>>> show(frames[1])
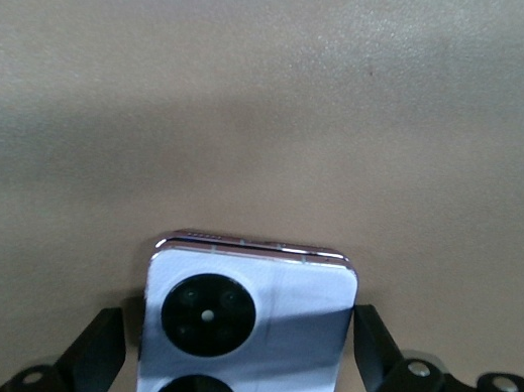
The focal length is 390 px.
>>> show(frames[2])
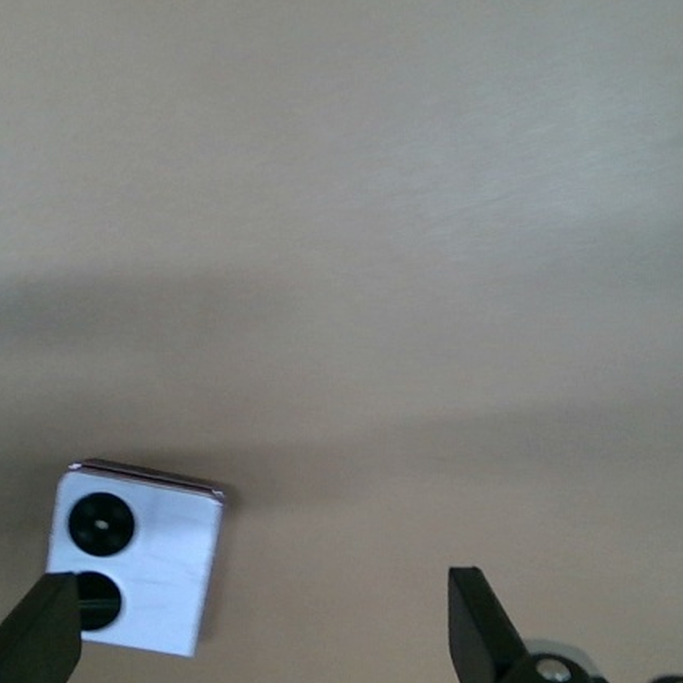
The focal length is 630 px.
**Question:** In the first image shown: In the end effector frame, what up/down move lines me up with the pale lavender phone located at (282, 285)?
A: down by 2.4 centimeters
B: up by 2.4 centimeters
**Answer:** B

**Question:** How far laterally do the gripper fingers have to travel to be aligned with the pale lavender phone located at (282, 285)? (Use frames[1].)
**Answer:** right by 1.6 centimeters

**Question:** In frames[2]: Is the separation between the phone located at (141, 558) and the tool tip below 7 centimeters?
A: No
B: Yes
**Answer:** A

